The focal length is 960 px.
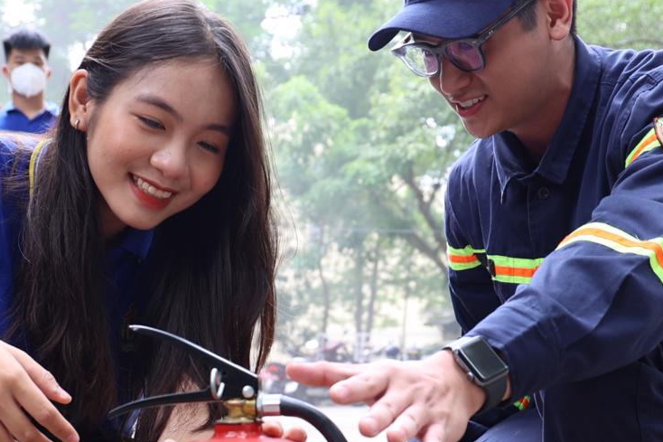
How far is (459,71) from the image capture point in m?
1.71

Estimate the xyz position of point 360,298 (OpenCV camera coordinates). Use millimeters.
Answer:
(402, 1067, 13229)

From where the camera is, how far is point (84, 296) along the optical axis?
5.53 ft

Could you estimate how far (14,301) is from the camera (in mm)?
1666

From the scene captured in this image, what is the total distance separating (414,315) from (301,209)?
2.22m

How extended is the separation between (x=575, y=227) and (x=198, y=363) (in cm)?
72

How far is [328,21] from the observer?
14.3m

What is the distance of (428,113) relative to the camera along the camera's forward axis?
34.8ft

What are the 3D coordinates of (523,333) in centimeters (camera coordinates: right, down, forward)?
(23, 13, 114)

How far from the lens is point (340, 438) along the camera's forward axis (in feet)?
3.99

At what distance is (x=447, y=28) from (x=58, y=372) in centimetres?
90

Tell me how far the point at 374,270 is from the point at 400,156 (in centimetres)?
232

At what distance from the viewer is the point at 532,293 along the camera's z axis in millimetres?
1197

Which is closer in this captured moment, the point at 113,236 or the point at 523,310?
the point at 523,310

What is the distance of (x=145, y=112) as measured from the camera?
1.63m

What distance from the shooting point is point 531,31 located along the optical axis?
1.72m

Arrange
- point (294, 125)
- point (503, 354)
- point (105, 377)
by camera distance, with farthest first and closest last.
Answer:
point (294, 125)
point (105, 377)
point (503, 354)

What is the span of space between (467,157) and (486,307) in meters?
0.32

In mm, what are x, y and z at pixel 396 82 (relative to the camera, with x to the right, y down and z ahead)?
(774, -1638, 11451)

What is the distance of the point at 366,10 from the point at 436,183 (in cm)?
463

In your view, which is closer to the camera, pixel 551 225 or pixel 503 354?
pixel 503 354

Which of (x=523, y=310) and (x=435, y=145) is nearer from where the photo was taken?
(x=523, y=310)

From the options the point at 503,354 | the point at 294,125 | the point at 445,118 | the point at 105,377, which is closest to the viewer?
the point at 503,354
